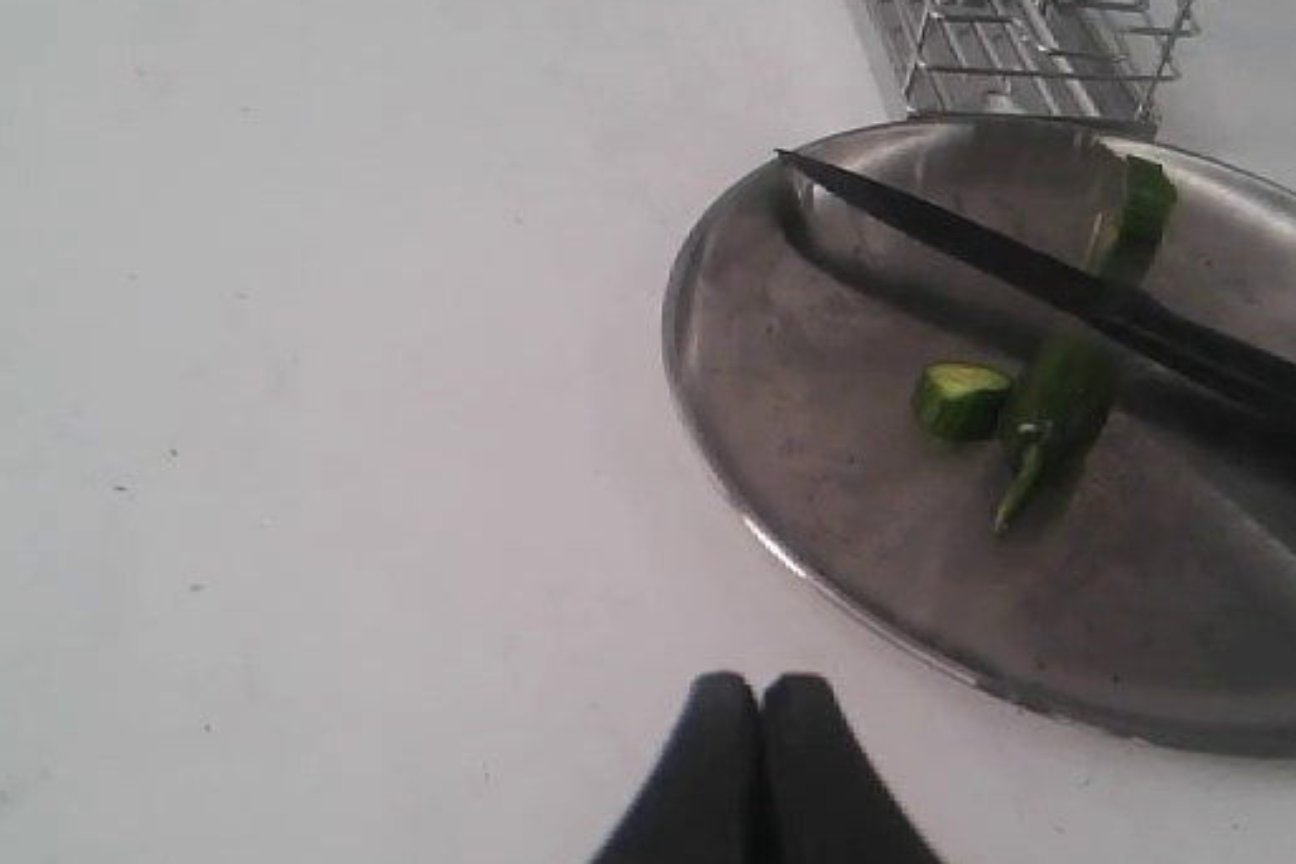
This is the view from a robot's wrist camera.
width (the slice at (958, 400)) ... 2.5 cm.
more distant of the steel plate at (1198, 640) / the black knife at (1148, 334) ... The black knife.
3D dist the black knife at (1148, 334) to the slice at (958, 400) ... 5.9 cm.
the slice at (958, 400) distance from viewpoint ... 34.2 cm.
